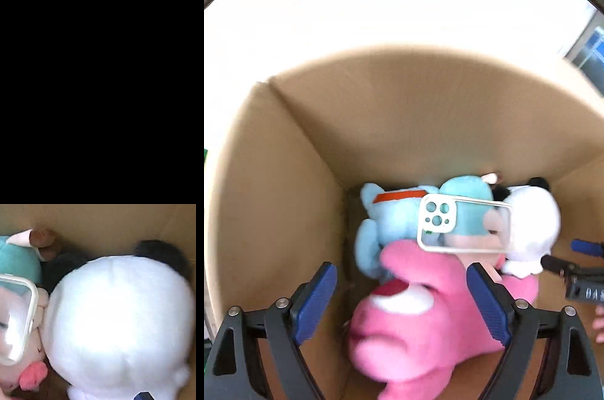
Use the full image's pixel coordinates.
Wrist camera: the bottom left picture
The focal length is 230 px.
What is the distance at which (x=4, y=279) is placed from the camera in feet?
0.610

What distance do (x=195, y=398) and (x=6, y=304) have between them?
20.1cm

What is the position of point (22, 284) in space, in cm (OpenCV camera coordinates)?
(-6.3, -1.5, 18.7)

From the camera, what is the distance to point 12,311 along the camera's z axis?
0.187 m

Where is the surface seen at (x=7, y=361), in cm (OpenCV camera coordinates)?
(-7.6, 5.1, 18.1)

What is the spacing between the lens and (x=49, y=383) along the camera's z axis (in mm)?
237

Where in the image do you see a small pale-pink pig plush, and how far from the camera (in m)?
[11, 369], 0.190 m

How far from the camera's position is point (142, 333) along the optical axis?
7.13 inches

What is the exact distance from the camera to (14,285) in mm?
188

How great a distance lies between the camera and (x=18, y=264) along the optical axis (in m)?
0.206

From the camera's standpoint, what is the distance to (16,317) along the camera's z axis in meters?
0.187

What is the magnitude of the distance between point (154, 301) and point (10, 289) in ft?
0.398

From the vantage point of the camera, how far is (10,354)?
0.601ft
